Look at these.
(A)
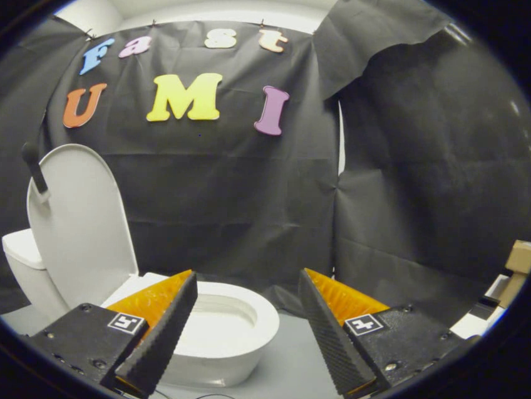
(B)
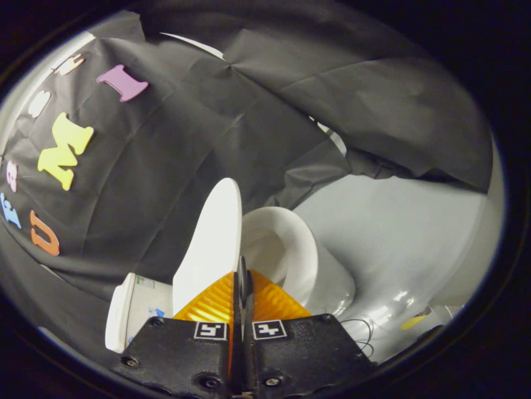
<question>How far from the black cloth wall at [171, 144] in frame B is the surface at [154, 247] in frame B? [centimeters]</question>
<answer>67.3 cm.</answer>
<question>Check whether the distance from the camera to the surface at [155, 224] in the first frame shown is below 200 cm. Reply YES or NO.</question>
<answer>YES.</answer>
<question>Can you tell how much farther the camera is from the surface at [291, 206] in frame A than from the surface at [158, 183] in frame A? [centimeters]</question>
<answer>16.4 cm.</answer>
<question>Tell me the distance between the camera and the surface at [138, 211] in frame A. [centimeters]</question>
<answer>93.7 cm.</answer>
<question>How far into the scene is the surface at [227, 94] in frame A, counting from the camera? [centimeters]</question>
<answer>91.9 cm.</answer>
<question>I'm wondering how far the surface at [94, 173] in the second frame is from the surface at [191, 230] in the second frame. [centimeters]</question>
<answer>67.2 cm.</answer>
